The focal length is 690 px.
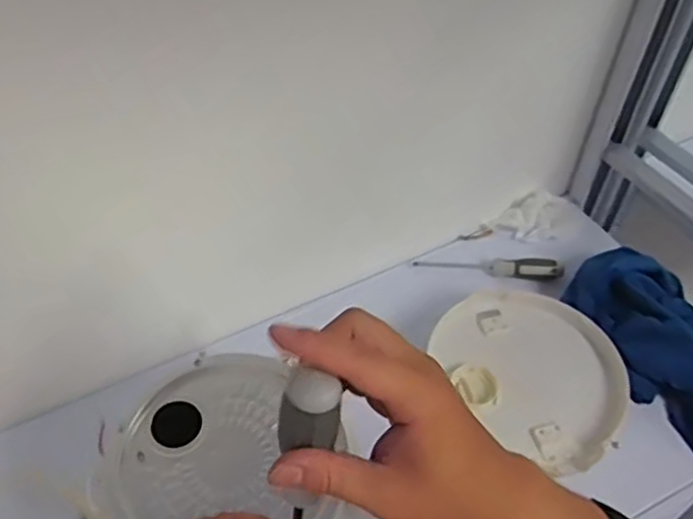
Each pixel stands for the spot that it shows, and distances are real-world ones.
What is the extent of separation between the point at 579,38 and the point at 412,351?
649mm

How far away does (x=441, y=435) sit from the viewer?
33.3 centimetres

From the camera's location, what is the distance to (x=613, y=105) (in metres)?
0.921

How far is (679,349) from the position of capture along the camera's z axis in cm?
76.9

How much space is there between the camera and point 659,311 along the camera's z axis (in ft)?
2.607

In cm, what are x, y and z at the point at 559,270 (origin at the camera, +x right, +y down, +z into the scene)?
(27.1, 1.4, 89.9)

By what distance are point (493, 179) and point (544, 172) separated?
0.227 feet

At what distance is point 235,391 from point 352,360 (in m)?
0.272

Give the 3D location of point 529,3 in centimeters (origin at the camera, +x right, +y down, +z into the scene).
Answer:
(22.5, -31.7, 86.7)

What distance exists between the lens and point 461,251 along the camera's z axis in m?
0.931

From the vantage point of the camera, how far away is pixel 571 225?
0.978 meters

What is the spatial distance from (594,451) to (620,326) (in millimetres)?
165

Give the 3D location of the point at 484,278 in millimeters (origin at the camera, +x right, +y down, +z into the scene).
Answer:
(180, 25, 915)

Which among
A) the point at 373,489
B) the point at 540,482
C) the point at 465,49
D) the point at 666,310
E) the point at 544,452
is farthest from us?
the point at 465,49

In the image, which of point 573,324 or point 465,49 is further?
point 465,49

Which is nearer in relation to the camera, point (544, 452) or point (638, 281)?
point (544, 452)

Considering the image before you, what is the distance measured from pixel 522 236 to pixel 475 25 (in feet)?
0.952

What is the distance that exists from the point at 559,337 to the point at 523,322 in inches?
1.70

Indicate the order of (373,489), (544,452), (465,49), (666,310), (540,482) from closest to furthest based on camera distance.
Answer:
(373,489)
(540,482)
(544,452)
(666,310)
(465,49)

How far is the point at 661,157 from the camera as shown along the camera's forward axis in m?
0.943

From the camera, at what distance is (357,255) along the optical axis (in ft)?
3.304

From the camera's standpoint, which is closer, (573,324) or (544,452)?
(544,452)

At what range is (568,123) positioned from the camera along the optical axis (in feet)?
3.106
